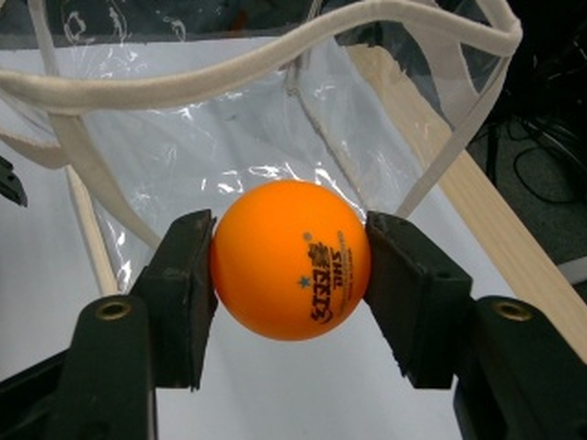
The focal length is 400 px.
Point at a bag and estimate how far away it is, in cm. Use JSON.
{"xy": [195, 99], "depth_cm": 13.1}
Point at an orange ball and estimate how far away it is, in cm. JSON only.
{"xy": [290, 248], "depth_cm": 8.0}
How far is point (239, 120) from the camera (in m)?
0.403
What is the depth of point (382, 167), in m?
0.411
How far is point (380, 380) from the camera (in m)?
0.294
